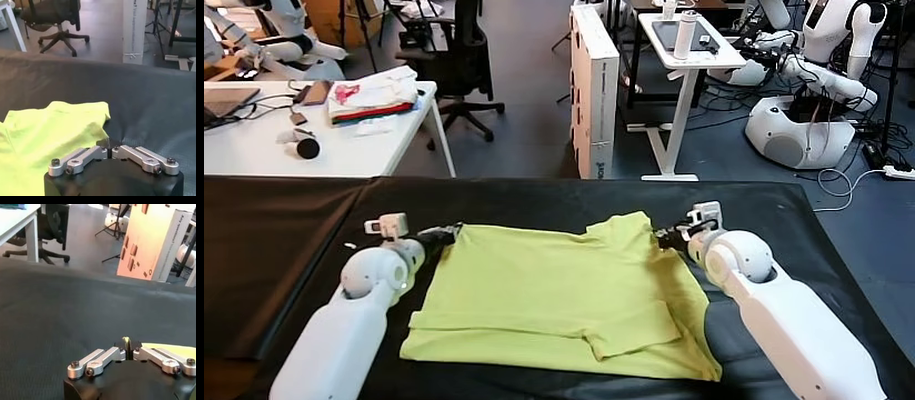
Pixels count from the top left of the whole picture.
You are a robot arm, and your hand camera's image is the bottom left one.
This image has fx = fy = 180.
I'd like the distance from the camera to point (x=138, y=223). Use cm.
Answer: 128 cm
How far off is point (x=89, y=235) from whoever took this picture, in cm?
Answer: 295 cm
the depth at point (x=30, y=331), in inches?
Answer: 9 in
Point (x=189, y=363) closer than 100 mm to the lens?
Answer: nope
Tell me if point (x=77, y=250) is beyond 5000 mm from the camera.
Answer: nope
